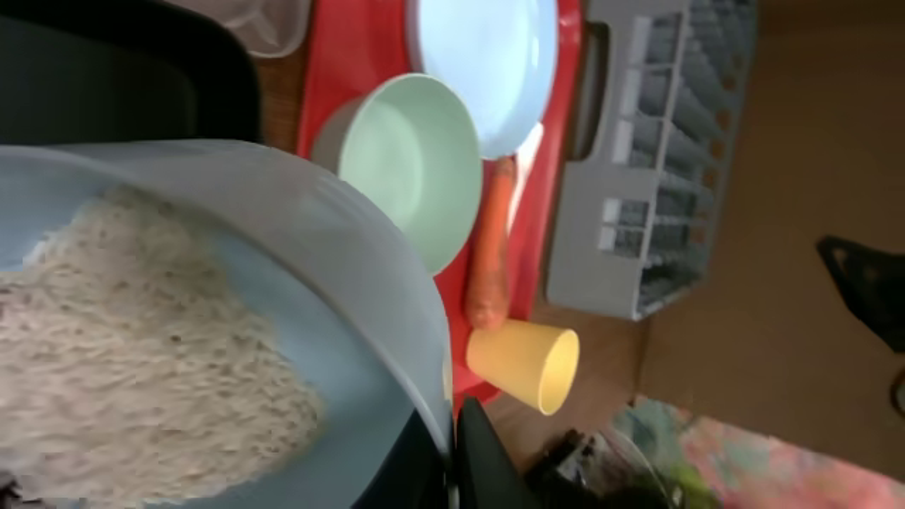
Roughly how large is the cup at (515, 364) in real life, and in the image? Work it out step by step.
Actual span: about 10.2 cm
Edges: (467, 356), (574, 375)
Span in the image = sqrt((574 - 467)^2 + (375 - 356)^2) = 109 px
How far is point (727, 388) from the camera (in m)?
0.926
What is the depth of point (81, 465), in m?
0.106
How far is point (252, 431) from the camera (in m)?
0.125
